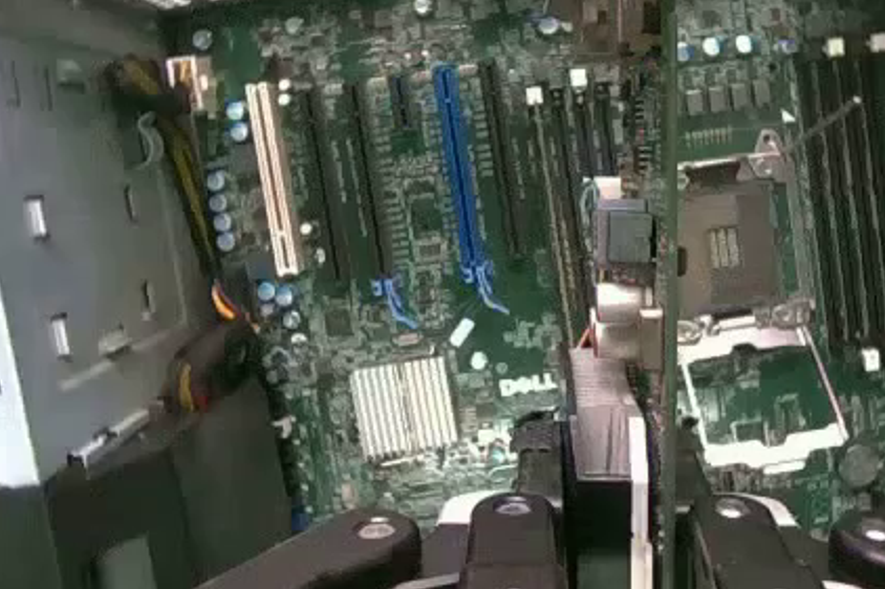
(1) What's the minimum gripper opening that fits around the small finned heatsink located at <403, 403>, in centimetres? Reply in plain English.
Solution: Side to side, the width of the small finned heatsink located at <403, 403> is about 4.5cm.
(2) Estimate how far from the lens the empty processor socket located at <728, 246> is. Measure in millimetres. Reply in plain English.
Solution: The z-distance from the camera to the empty processor socket located at <728, 246> is 387mm.
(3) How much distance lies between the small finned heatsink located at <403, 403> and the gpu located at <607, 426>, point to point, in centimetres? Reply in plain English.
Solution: Measured in 3D, the distance from the small finned heatsink located at <403, 403> to the gpu located at <607, 426> is 27.2cm.
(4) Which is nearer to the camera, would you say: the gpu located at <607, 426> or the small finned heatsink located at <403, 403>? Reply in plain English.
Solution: When the gpu located at <607, 426> and the small finned heatsink located at <403, 403> are compared by distance to the camera, the closer is the gpu.
